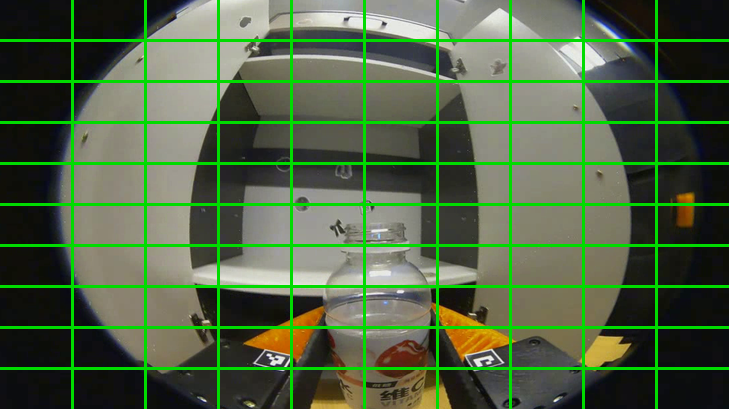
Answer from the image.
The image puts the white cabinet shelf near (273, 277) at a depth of 28 centimetres.
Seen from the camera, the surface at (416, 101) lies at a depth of 45 centimetres.
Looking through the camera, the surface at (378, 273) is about 10 centimetres away.
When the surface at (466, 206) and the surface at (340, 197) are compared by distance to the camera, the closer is the surface at (466, 206).
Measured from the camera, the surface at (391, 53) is 43 centimetres away.
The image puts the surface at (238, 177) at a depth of 43 centimetres.
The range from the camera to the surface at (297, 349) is 8 centimetres.
